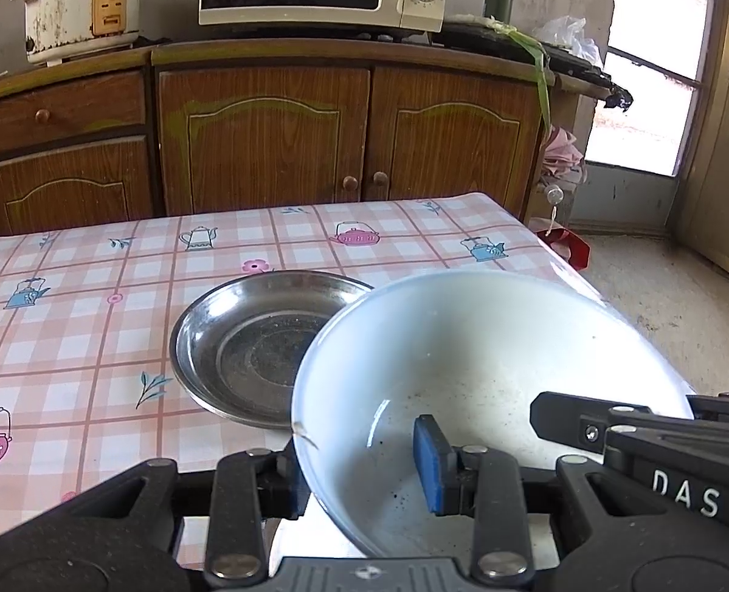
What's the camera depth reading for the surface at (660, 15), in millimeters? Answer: Somewhere near 1380 millimeters.
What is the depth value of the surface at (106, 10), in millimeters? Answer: It's 662 millimeters away.
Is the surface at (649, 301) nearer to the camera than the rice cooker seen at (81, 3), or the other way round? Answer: The rice cooker seen at (81, 3) is the nearer one.
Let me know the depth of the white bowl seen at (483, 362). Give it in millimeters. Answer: The depth is 174 millimeters.
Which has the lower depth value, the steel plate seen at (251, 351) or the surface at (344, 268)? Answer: The steel plate seen at (251, 351) is nearer.
